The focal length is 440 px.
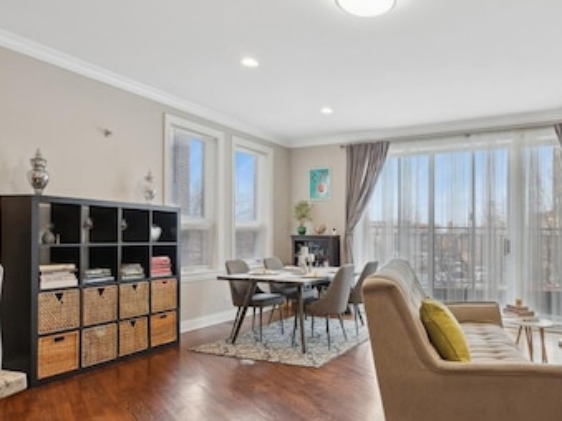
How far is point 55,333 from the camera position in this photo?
3.73 metres

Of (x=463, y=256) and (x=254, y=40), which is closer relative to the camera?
(x=254, y=40)

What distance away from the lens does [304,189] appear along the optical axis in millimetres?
6804

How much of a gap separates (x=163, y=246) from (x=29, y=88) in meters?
1.71

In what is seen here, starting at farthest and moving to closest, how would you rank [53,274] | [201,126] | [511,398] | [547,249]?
1. [201,126]
2. [547,249]
3. [53,274]
4. [511,398]

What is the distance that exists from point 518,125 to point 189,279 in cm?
427

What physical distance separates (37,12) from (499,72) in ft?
11.5

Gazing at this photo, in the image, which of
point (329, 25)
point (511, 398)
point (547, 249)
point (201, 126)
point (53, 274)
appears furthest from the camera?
point (201, 126)

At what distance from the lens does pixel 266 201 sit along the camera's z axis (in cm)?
663

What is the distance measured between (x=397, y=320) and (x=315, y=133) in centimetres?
484

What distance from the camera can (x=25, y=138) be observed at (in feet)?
13.2

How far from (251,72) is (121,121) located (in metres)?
1.40

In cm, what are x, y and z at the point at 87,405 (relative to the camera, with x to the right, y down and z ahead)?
(-122, 128, 315)

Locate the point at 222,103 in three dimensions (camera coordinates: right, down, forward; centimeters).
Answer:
(-58, -119, 529)

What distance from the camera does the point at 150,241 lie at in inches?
180

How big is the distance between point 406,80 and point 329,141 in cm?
251

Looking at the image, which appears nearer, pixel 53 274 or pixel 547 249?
pixel 53 274

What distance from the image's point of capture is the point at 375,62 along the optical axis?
373 cm

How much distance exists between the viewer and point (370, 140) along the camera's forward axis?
19.9ft

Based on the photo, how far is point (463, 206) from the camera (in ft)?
17.4

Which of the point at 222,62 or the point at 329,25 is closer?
the point at 329,25

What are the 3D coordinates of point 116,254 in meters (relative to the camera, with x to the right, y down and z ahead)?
(-1.38, 0.40, 4.28)

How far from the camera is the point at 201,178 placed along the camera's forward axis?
19.0ft
